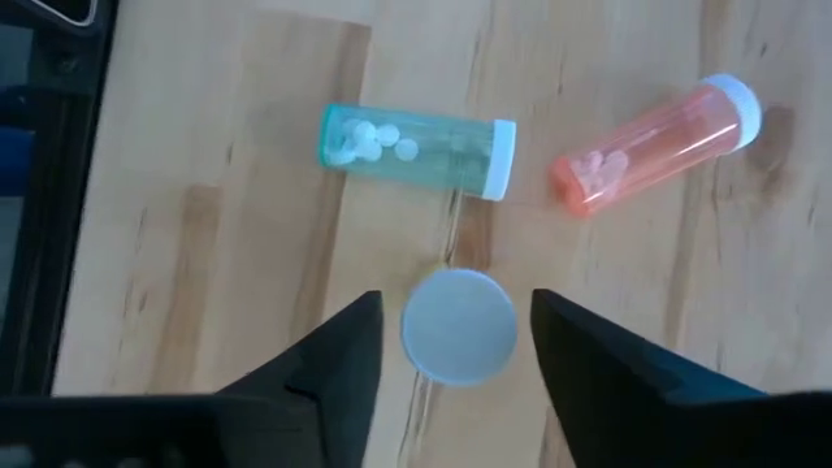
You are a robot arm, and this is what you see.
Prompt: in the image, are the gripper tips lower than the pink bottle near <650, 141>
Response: Yes.

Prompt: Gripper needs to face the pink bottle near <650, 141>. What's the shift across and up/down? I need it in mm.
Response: 72 mm right, then 34 mm up.

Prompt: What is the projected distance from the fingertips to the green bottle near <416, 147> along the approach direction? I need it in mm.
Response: ~56 mm.

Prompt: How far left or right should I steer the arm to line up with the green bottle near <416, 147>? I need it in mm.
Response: 14 mm left.

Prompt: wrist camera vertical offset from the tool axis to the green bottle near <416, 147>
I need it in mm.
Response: 32 mm up.

